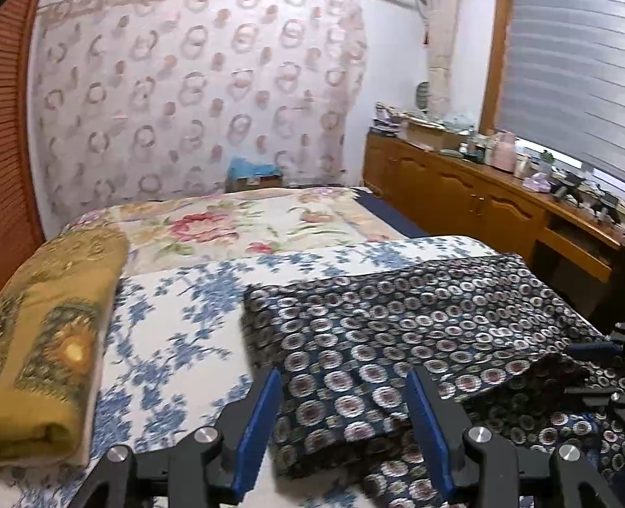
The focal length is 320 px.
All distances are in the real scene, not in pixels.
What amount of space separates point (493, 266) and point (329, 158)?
6.364 ft

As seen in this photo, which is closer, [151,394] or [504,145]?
[151,394]

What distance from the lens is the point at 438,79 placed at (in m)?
1.827

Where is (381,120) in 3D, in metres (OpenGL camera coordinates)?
(0.481, 0.986, -2.117)

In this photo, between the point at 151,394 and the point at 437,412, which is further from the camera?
the point at 151,394

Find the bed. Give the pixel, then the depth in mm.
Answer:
[184,311], 294 mm

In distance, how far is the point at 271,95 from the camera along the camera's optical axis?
72.96 inches

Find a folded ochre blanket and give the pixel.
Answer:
(41, 347)

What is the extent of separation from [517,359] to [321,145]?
83.38 inches

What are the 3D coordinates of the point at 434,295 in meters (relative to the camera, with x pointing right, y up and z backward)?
(0.138, -0.045, -0.333)

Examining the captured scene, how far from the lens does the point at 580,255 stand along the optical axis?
0.919 meters

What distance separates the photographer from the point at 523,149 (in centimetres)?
144.9

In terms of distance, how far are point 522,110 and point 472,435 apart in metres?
2.083

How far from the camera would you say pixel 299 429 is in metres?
0.170

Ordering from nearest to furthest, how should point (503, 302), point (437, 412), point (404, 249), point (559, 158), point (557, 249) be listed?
point (437, 412) < point (503, 302) < point (404, 249) < point (557, 249) < point (559, 158)

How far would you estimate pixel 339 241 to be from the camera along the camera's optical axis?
1.066 m

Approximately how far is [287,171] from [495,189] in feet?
4.427

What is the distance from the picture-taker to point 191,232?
1.086 metres

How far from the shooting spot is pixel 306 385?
0.194m
